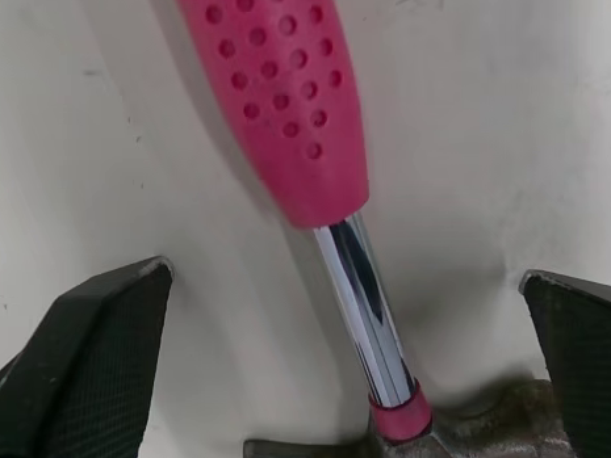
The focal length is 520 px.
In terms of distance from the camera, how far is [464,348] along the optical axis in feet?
0.351

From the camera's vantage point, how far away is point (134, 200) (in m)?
0.090

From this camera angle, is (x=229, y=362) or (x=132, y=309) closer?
(x=132, y=309)

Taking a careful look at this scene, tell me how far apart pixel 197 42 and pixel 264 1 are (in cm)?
1.3

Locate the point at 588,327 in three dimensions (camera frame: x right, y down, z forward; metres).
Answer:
(0.044, 0.015, 0.078)

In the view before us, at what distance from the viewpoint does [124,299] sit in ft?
0.254

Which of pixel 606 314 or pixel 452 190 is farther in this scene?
pixel 452 190

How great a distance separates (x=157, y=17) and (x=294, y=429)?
8.6 cm

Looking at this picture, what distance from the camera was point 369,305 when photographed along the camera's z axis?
9.5 cm

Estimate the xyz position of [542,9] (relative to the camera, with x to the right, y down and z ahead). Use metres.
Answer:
(0.039, -0.036, 0.084)

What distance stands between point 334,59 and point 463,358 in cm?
6.8

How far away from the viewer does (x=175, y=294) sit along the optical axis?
0.321 feet

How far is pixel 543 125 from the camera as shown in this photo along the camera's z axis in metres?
0.091

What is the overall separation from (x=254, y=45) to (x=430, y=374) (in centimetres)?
7.6

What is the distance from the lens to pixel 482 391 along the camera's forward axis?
112 millimetres

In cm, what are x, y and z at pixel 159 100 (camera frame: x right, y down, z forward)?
(-2.3, -2.1, 8.4)

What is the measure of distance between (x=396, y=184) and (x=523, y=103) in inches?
1.03

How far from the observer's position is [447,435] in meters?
0.104

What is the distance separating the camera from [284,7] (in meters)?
0.070

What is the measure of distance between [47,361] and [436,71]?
2.85 inches

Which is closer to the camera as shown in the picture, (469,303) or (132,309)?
(132,309)
